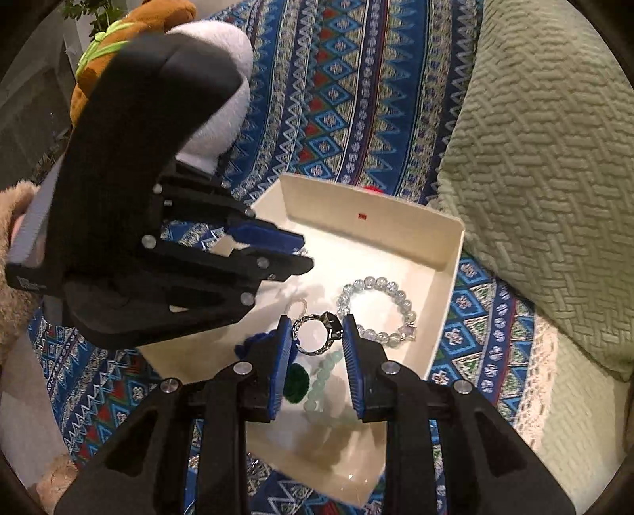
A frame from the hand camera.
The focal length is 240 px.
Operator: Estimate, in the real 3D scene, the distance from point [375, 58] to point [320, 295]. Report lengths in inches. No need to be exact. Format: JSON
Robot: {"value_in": 11}
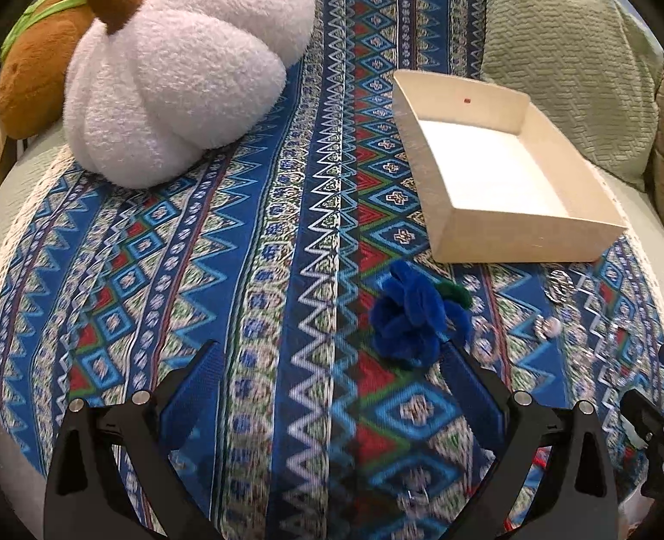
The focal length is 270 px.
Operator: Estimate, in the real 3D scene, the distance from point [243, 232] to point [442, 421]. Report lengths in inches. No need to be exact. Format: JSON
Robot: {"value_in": 7}
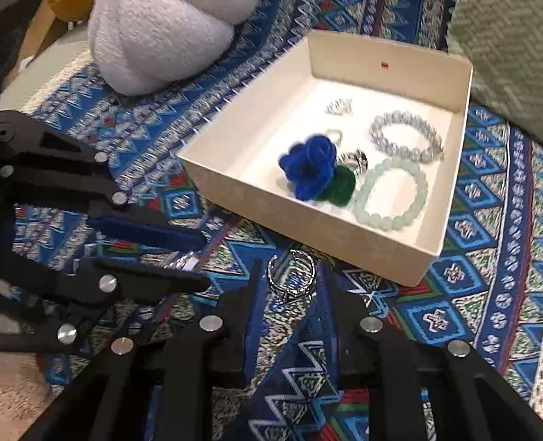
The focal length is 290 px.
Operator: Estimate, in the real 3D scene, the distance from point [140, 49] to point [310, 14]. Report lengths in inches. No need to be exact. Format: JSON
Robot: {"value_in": 9}
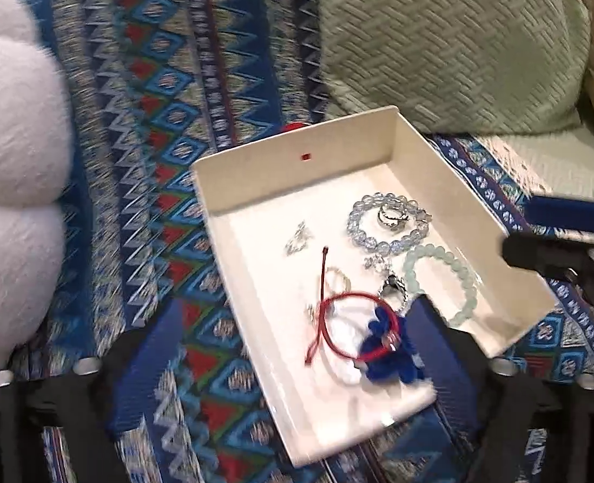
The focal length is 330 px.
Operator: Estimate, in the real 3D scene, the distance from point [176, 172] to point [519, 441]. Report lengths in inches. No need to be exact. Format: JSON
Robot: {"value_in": 11}
